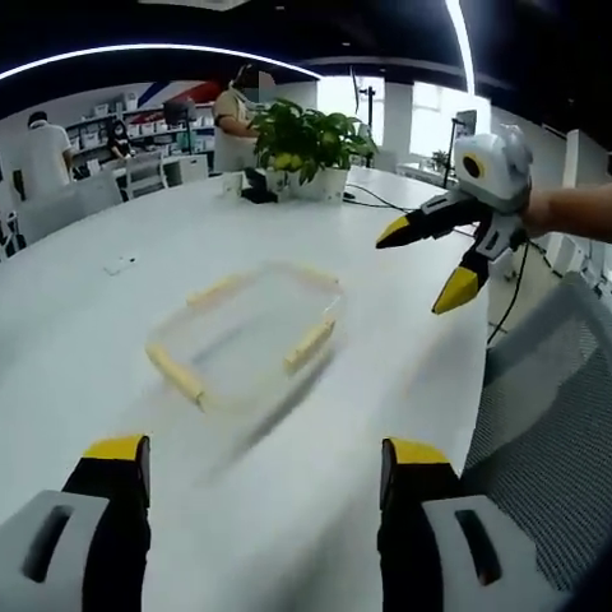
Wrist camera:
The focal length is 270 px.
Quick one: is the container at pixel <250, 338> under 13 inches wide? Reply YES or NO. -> YES
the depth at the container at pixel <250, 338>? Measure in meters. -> I'd estimate 0.305 meters.
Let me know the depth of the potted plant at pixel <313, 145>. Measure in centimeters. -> Estimated at 65.4 centimeters.
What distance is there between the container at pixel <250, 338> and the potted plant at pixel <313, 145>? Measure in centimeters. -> roughly 63.3 centimeters
